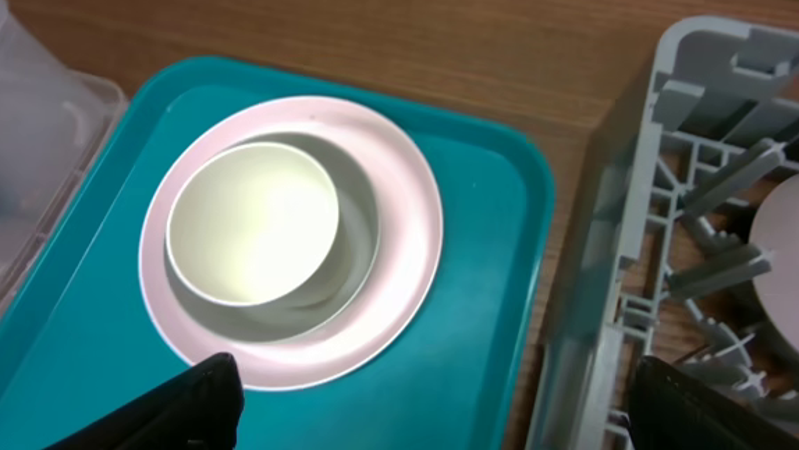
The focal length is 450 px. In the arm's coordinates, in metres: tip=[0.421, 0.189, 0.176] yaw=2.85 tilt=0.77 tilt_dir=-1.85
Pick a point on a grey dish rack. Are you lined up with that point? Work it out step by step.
Grey dish rack: at (723, 109)
Where the gripper would land if lowered straight down: (440, 377)
Error right in the image ≈ 0.168 m
Error up in the image ≈ 0.150 m
Image right, in the arm's axes = (cos(yaw), sin(yaw)) = (cos(2.85), sin(2.85)) = (-0.958, 0.287)
Image up, in the arm's axes = (-sin(yaw), cos(yaw)) = (-0.287, -0.958)
Move = error right × image right + error up × image up = 0.168 × (-0.958, 0.287) + 0.150 × (-0.287, -0.958) = (-0.204, -0.095) m
Goal = tip + move = (0.421, 0.189) + (-0.204, -0.095) = (0.217, 0.094) m
Length of the move = √((-0.204)² + (-0.095)²) = 0.225 m
Lined up (within 0.02 m)? 0.225 ≥ 0.02, so no
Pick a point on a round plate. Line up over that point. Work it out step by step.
Round plate: at (295, 362)
Where the gripper would land if lowered straight down: (440, 377)
Error right in the image ≈ -0.084 m
Error up in the image ≈ 0.007 m
Image right, in the arm's axes = (cos(yaw), sin(yaw)) = (cos(2.85), sin(2.85)) = (-0.958, 0.287)
Image up, in the arm's axes = (-sin(yaw), cos(yaw)) = (-0.287, -0.958)
Move = error right × image right + error up × image up = -0.084 × (-0.958, 0.287) + 0.007 × (-0.287, -0.958) = (0.078, -0.031) m
Goal = tip + move = (0.421, 0.189) + (0.078, -0.031) = (0.499, 0.158) m
Length of the move = √(0.078² + (-0.031)²) = 0.084 m
Lined up before moving (within 0.02 m)? 0.084 ≥ 0.02, so no
